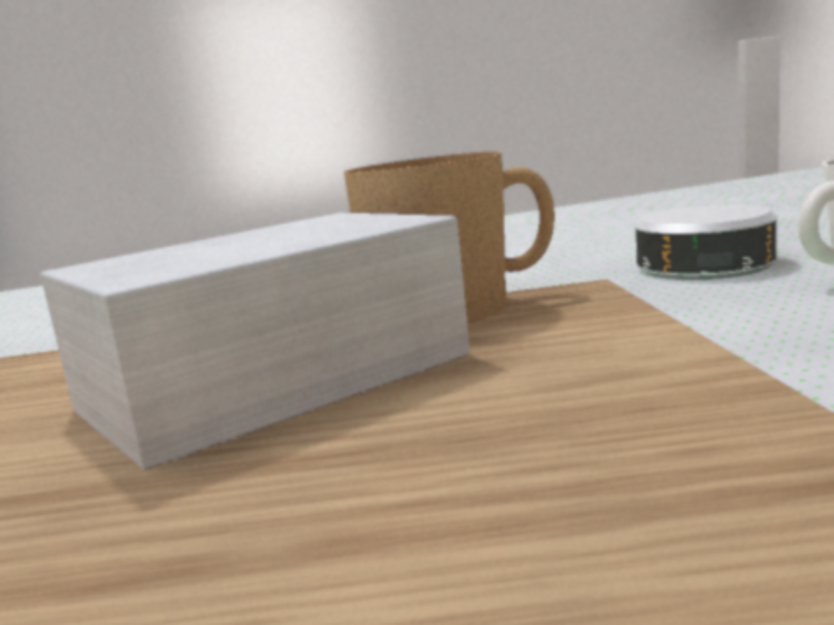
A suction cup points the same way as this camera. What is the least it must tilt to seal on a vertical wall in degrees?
14
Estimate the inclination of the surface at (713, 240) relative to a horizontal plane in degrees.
89
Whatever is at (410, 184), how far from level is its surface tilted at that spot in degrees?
88
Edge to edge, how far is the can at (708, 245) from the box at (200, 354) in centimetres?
17
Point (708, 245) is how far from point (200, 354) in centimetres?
32
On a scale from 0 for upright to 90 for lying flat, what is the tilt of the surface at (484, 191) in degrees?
2
